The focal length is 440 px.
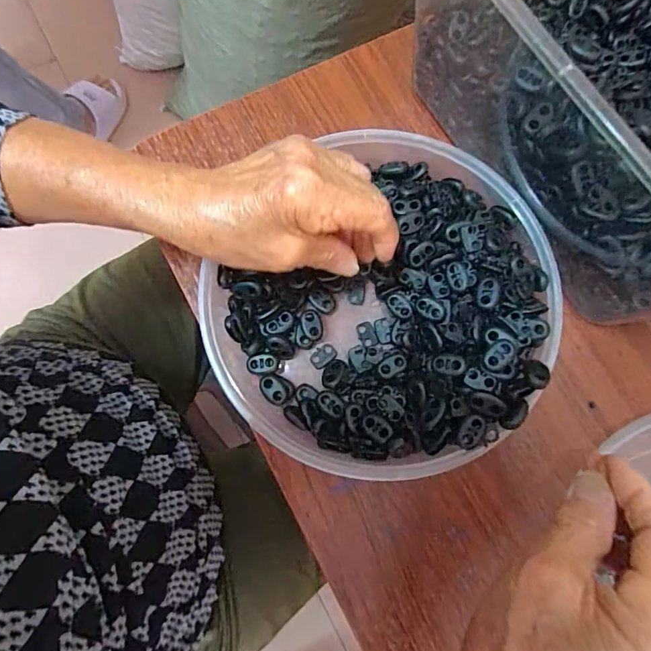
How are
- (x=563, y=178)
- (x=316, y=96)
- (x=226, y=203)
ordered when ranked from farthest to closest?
(x=316, y=96) > (x=563, y=178) > (x=226, y=203)

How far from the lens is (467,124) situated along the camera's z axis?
1.025ft

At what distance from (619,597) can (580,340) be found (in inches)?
7.61

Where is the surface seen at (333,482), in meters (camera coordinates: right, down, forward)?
(0.006, 0.105, 0.301)

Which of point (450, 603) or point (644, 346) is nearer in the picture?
point (450, 603)

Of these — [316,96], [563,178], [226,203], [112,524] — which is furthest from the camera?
[316,96]

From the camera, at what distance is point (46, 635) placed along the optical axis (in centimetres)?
20.3

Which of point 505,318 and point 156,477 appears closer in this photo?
point 505,318

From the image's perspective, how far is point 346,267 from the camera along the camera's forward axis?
0.888 feet

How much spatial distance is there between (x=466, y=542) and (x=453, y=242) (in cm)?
19.7

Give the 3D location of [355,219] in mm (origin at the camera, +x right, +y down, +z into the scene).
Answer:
(16, -54, 221)

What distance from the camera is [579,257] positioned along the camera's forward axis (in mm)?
286

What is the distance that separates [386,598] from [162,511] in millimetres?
159

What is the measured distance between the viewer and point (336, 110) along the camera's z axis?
0.36m

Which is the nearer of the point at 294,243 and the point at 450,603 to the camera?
the point at 294,243

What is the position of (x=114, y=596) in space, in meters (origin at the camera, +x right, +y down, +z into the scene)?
(-0.116, 0.150, 0.257)

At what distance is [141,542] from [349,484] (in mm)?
136

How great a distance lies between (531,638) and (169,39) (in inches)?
42.68

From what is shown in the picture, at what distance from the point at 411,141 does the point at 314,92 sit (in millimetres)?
108

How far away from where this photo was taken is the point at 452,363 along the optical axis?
271 millimetres

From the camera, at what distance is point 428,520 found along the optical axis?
0.29 m

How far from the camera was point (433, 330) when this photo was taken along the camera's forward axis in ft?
0.94

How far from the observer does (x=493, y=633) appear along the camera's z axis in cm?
17.7
